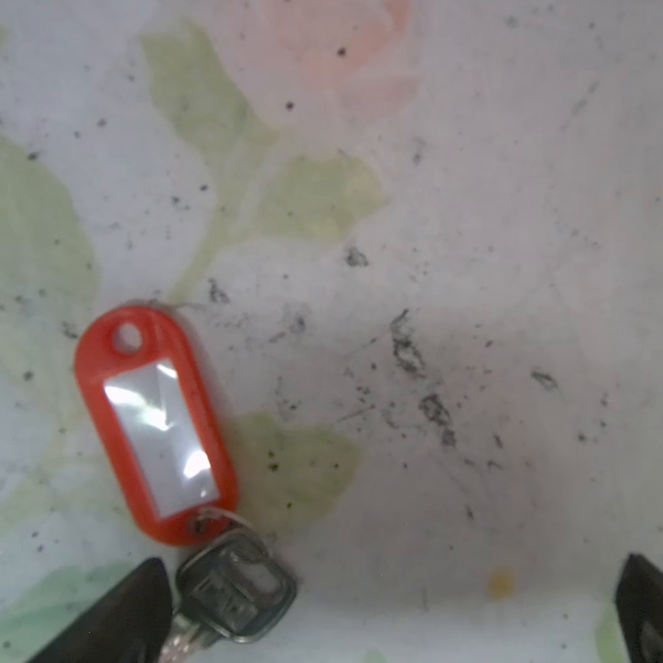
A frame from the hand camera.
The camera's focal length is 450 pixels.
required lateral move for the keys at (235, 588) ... left
